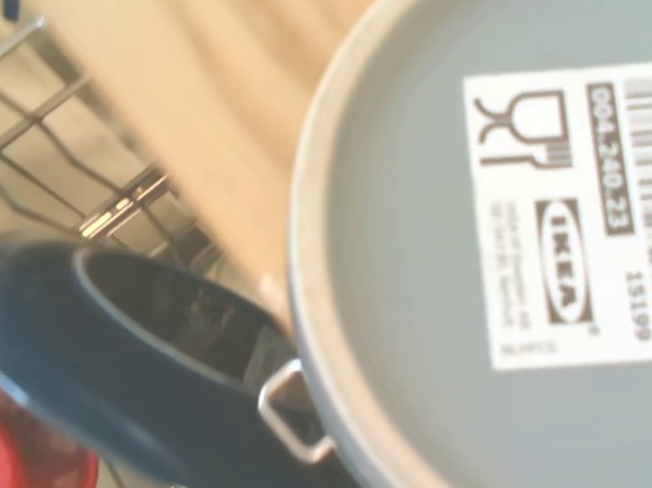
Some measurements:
the surface at column 16, row 320 distance from the surface at column 28, row 64: 0.137 m
the surface at column 28, row 64 distance from lens: 0.380 m
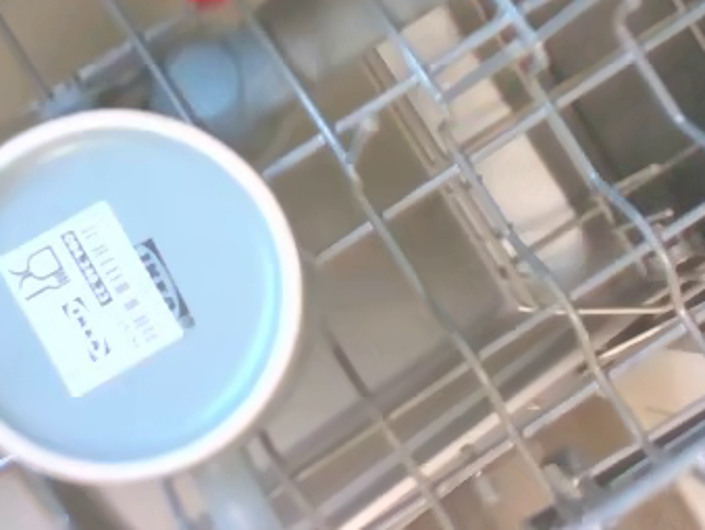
the mug at column 111, row 292 distance from the surface at column 132, row 393: 0.021 m
the mug at column 111, row 292 distance from lens: 0.254 m
